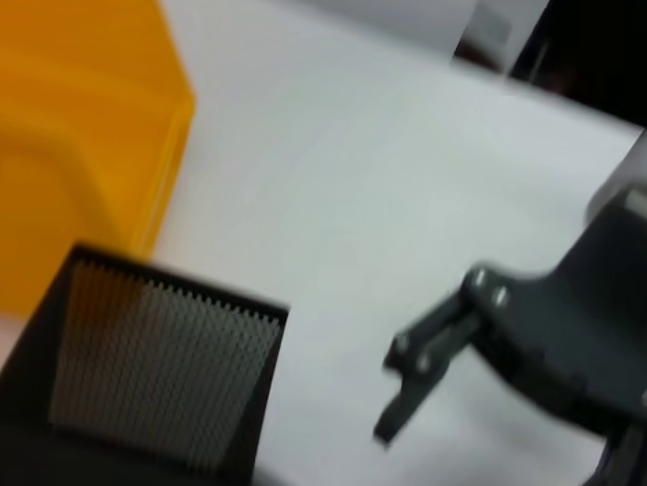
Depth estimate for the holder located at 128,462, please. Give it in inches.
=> 8.5
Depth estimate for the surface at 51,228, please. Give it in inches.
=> 12.9
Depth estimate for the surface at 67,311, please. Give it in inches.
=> 10.7
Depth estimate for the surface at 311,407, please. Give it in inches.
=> 15.2
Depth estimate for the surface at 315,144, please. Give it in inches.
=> 21.8
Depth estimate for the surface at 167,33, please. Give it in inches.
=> 16.0
